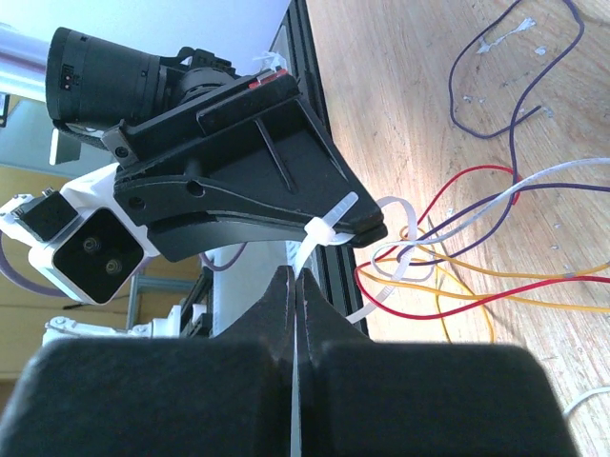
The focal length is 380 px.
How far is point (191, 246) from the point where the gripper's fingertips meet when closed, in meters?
0.067

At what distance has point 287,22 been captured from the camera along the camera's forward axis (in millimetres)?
634

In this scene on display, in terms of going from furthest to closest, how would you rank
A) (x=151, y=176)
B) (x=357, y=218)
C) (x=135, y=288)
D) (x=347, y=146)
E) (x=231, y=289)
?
(x=135, y=288)
(x=231, y=289)
(x=347, y=146)
(x=151, y=176)
(x=357, y=218)

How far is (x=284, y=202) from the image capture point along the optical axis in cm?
14.7

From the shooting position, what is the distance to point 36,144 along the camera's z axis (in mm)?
2218

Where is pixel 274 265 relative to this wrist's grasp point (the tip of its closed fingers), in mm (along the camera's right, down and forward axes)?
(-41, 30, 375)

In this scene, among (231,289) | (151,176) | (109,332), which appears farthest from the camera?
(109,332)

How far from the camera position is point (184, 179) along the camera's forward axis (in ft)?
0.525

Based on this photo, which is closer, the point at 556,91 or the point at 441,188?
the point at 556,91

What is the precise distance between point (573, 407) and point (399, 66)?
285 mm

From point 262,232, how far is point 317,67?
0.413 meters

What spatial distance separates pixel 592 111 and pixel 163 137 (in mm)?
210

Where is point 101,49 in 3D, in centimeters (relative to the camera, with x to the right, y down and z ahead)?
(-12.3, -10.9, 22.1)

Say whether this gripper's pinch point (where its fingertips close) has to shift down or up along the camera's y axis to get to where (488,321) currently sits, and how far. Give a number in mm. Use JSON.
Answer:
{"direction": "down", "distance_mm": 35}

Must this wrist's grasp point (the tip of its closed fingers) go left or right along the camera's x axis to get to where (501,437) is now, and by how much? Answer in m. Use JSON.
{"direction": "right", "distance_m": 0.021}

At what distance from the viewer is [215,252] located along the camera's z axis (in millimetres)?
844

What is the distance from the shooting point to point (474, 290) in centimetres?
22.8

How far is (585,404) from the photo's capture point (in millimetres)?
167

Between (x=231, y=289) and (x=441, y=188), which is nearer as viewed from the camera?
(x=441, y=188)

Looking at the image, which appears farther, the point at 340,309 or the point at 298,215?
the point at 340,309

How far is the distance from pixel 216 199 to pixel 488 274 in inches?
6.04

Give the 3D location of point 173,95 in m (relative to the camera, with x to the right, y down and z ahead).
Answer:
(-0.084, -0.085, 0.235)

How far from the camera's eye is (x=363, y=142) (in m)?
0.372

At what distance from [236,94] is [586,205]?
0.572 feet

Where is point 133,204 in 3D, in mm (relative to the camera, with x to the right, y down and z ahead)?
(-80, -12, 173)

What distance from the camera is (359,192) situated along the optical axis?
0.449 ft

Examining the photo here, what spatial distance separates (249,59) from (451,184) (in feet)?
1.964
